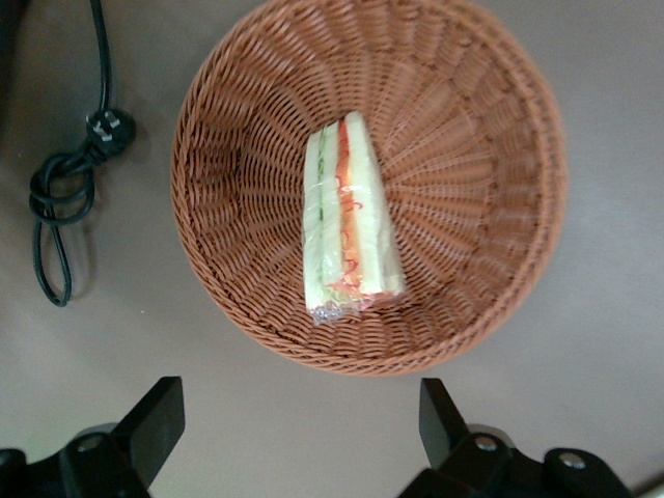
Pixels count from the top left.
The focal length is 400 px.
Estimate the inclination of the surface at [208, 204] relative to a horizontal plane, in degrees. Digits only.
59
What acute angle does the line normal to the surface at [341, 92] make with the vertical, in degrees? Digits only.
3
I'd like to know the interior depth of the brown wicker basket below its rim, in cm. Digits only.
4.2
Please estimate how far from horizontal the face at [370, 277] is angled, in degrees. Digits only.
45
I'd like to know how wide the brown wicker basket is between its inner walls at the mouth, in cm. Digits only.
27.4
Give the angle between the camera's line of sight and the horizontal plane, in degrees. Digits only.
72
